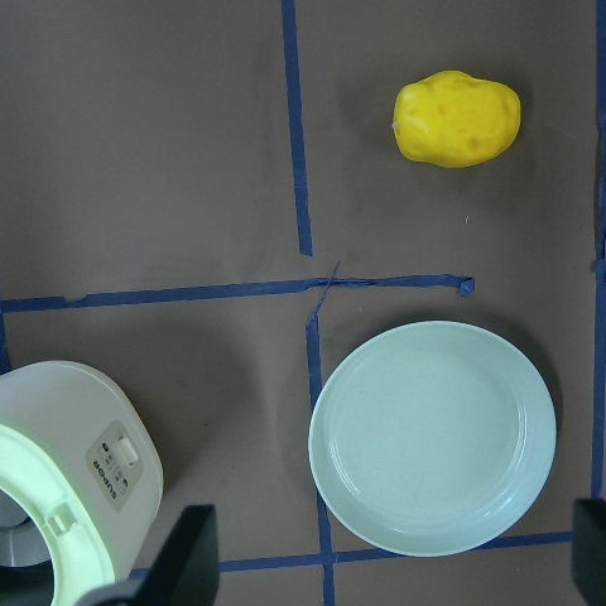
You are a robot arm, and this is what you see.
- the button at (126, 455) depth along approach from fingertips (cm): 23
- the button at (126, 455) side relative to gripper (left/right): left
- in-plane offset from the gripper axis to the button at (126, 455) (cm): left: 16; down: 7
